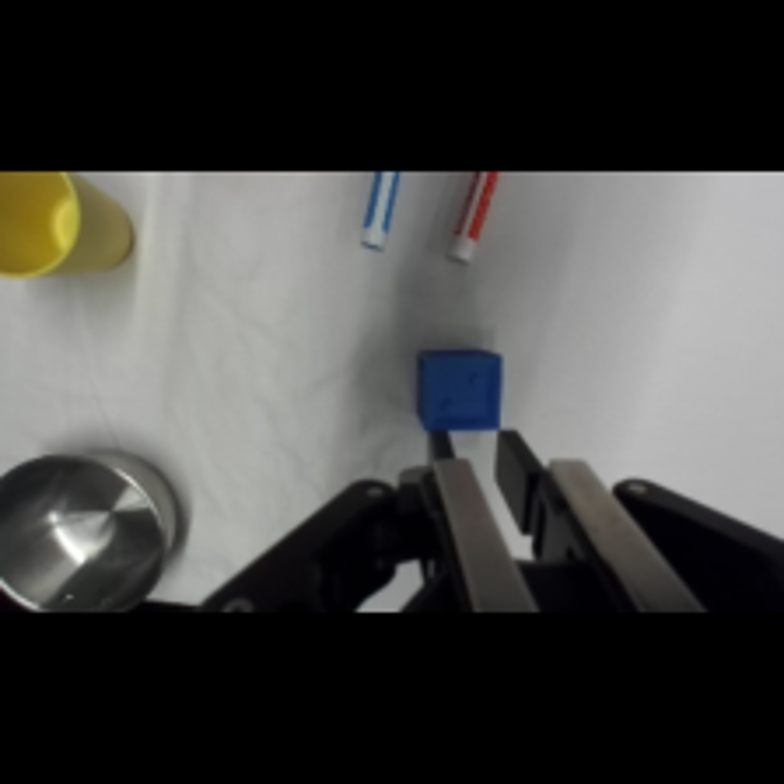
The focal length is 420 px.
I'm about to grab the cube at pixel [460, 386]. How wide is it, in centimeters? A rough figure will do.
6
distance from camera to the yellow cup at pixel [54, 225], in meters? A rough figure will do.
0.31
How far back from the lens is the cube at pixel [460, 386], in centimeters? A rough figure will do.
30
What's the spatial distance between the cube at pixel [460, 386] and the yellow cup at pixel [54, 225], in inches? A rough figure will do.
13
